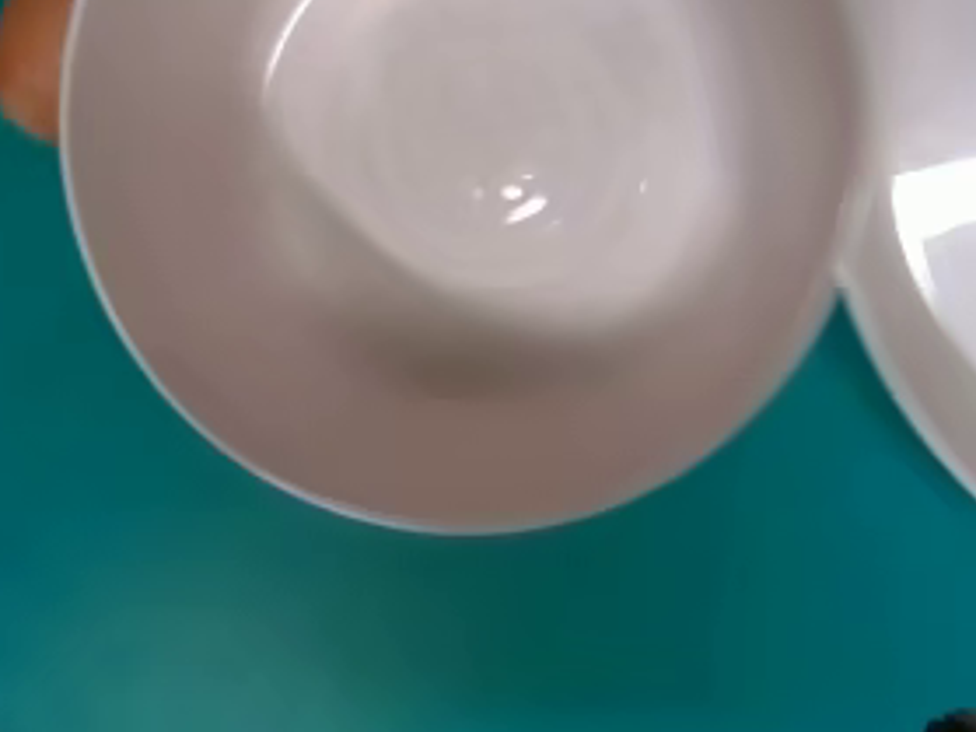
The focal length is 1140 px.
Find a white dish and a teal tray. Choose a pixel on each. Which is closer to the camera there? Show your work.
White dish: pixel (463, 92), depth: about 20.2 cm
Teal tray: pixel (337, 719), depth: about 23.0 cm
Compare the depths: 20.2 < 23.0
Answer: white dish
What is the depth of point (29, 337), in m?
0.228
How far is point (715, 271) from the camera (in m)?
0.185
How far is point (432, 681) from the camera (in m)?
0.225
